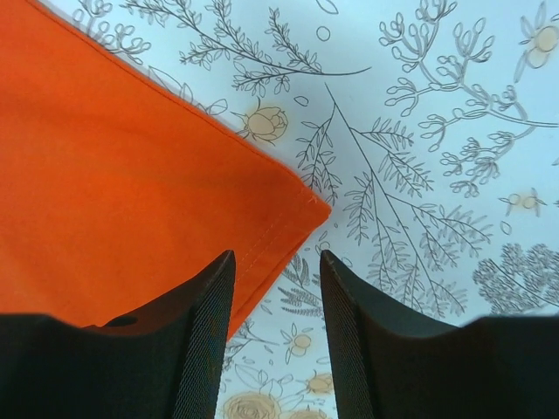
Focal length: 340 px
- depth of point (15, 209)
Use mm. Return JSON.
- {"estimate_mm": 180}
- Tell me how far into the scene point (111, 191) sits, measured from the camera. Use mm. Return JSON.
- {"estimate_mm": 178}
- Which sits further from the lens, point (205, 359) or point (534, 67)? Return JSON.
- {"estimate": "point (534, 67)"}
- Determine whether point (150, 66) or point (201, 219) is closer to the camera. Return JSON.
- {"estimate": "point (150, 66)"}
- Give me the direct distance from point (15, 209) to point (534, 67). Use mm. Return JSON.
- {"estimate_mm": 269}
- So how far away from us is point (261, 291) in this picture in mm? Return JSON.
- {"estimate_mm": 202}
